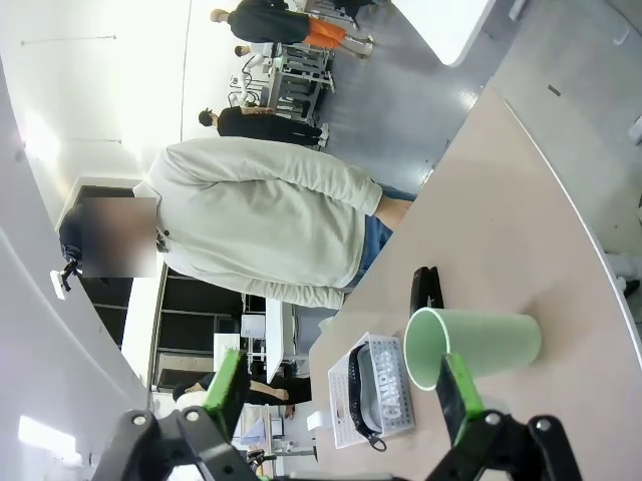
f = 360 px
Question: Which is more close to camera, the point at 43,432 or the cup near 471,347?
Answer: cup near 471,347

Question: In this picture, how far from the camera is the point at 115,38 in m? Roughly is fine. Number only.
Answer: 3.5

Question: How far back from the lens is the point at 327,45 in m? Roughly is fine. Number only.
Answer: 3.4

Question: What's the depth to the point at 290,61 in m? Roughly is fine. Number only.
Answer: 4.6

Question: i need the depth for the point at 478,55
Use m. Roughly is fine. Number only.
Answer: 1.7

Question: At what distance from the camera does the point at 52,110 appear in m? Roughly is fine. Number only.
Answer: 3.8

